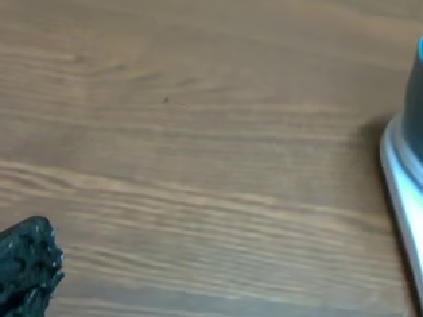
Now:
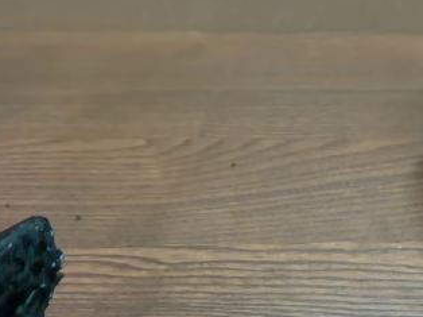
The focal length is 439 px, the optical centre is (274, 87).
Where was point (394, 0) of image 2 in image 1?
out of view
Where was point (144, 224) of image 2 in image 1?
[58, 143]
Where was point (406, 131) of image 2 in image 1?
[346, 101]
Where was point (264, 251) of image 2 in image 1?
[184, 192]
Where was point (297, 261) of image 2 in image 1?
[215, 207]
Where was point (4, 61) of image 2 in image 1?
out of view
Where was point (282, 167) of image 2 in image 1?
[217, 112]
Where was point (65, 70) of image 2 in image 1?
out of view
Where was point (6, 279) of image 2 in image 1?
on the gripper
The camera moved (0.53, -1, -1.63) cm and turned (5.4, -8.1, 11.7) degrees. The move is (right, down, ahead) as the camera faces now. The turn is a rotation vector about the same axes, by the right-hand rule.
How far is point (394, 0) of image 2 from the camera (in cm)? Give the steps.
In image 1: out of view, so can't triangulate
Estimated depth: about 61.3 cm
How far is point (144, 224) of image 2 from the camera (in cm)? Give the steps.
In image 1: (58, 143)
Lens distortion: small
Without the rotation = (58, 143) rotated by (-5.4, 8.1, -11.7) degrees = (146, 217)
Parallax in y = 217 - 224 = -7 px, too small to triangulate
Estimated depth: about 31.5 cm
